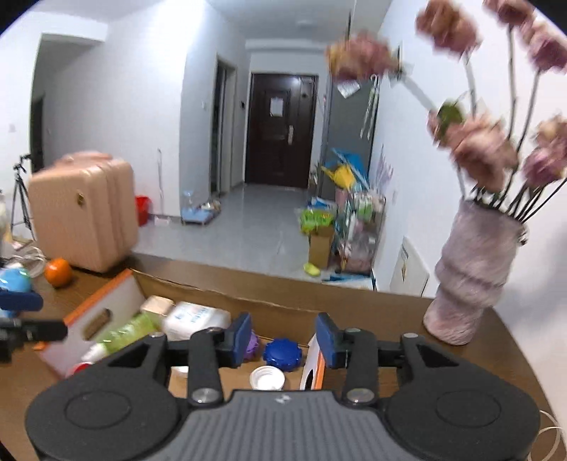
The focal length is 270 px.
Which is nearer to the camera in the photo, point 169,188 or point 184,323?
point 184,323

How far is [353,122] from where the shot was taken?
2504 millimetres

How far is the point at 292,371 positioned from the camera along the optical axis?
13.11 inches

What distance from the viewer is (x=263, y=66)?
373.5 cm

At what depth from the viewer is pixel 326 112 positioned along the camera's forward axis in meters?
2.524

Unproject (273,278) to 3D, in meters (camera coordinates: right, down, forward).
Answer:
(-0.023, 0.051, 0.547)

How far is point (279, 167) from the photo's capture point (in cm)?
453.2

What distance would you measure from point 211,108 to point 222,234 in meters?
1.742

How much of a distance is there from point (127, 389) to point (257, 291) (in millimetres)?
450

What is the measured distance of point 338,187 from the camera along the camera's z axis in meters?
2.588

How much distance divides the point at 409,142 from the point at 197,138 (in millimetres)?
2387

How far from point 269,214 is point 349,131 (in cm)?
141.5

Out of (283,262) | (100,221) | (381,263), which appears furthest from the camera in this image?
(283,262)

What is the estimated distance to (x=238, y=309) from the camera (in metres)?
0.371

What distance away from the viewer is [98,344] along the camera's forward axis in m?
0.285

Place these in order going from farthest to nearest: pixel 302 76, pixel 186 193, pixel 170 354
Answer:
pixel 302 76 → pixel 186 193 → pixel 170 354

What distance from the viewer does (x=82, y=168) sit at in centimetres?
38.6

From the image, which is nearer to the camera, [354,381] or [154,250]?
[354,381]

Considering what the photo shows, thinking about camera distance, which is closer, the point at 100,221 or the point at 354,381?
the point at 354,381

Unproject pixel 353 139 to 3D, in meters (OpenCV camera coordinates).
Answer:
(0.737, -1.223, 2.582)

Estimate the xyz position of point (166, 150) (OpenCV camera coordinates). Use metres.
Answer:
(-1.257, -1.097, 2.448)

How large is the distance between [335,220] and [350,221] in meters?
0.669

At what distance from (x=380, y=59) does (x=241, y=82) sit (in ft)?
14.381
